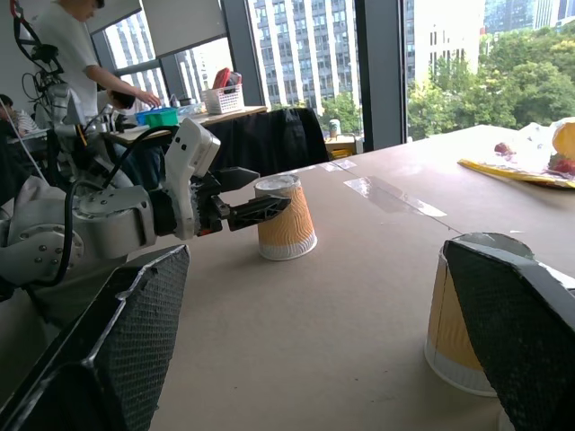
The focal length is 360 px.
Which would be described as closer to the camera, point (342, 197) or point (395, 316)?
point (395, 316)

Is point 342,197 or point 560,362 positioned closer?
point 560,362

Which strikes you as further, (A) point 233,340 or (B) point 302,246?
(B) point 302,246

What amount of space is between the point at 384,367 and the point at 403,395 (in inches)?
0.99

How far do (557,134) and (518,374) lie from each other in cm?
57.3

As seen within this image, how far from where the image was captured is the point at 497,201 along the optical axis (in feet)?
1.541

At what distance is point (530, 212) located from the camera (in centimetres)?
42.7

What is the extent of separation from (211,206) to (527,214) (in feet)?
1.218

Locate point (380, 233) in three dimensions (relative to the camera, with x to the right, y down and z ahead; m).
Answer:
(0.122, 0.023, 0.439)

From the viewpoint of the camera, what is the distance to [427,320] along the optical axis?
29.3cm

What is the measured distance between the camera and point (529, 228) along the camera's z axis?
39.4cm

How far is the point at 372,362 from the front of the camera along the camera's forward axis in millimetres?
264

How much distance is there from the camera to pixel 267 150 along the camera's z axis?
3.737 ft

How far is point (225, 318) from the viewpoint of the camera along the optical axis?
0.338 metres

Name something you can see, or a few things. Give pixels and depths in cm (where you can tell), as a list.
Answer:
- lone cup (285, 221): 40.7 cm
- person (63, 45)

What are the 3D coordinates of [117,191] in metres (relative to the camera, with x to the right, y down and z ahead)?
(-0.156, -0.023, 0.343)

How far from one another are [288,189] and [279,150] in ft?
2.471

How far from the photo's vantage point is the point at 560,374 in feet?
0.199
